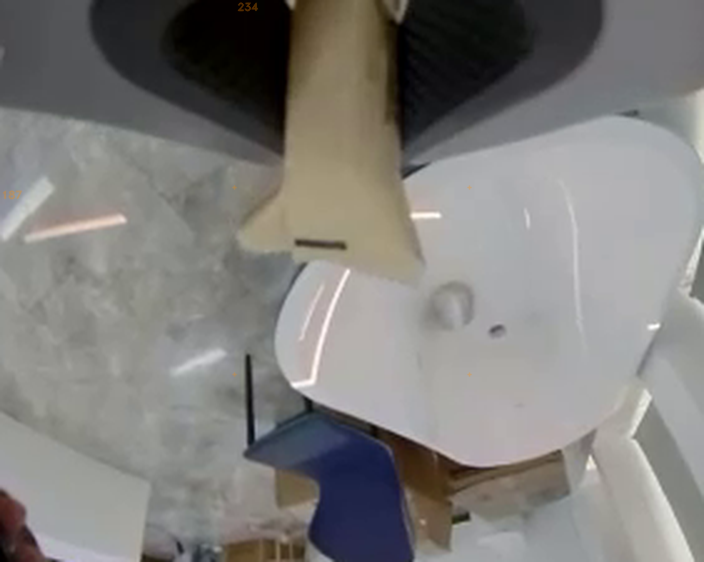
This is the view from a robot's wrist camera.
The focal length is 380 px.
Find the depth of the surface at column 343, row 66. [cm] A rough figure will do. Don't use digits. Ten centimetres.
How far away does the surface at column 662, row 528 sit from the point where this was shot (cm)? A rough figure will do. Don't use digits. One hundred six centimetres.
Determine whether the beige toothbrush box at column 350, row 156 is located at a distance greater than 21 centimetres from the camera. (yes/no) No.
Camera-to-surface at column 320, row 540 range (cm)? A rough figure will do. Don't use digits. One hundred eighteen centimetres.
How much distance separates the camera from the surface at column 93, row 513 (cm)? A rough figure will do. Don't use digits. Two hundred eleven centimetres.
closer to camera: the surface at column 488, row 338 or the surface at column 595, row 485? The surface at column 488, row 338.
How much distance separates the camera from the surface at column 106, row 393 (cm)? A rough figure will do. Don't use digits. One hundred eighty-seven centimetres.
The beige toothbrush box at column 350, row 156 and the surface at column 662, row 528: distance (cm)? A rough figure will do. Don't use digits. One hundred ninety centimetres.
